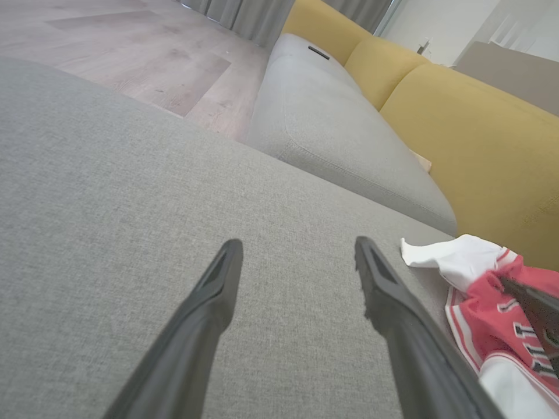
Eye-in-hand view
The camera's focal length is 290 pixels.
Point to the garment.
(484,315)
